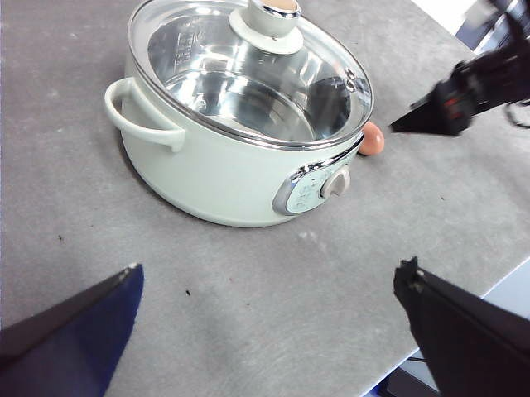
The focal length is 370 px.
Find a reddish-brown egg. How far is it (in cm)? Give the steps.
Location: (373, 145)
Edges: (370, 155), (375, 125)
Size in pixels = sqrt((375 - 370)^2 + (155 - 125)^2) = 30 px
Physical size: about 4.3 cm
Depth = focal length * physical size / size in pixels = 370 * 4.3 / 30 = 53.0 cm
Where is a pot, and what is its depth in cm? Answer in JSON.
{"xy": [247, 105], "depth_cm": 47.1}
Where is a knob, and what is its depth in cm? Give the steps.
Location: (337, 182)
Edges: (323, 197), (348, 172)
Size in pixels = sqrt((348 - 323)^2 + (197 - 172)^2) = 35 px
Physical size: about 3.4 cm
Depth = focal length * physical size / size in pixels = 370 * 3.4 / 35 = 35.9 cm
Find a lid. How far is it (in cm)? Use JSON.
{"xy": [304, 99], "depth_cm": 46.7}
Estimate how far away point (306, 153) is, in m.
0.309
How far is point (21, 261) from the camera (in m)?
0.318
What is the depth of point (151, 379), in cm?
29.3
